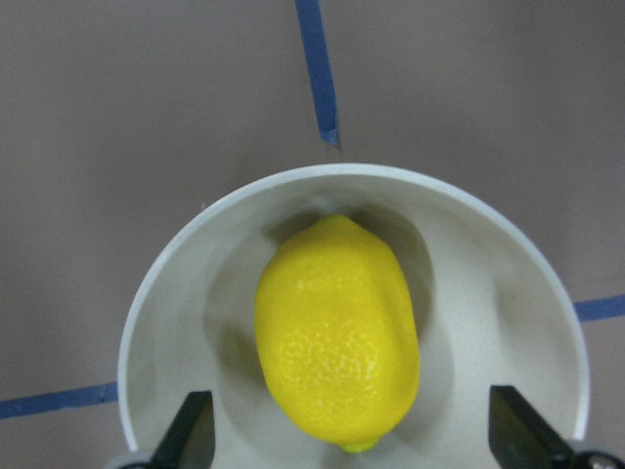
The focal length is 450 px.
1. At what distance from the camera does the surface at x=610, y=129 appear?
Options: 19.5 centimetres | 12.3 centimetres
19.5 centimetres
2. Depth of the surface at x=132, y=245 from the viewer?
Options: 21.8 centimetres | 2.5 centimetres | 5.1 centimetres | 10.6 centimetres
21.8 centimetres
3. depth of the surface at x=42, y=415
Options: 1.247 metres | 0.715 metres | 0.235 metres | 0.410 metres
0.235 metres
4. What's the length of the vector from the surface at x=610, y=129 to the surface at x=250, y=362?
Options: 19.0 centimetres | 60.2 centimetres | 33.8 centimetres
19.0 centimetres
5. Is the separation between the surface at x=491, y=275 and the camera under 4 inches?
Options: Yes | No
No
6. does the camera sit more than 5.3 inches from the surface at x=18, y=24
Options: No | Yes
Yes
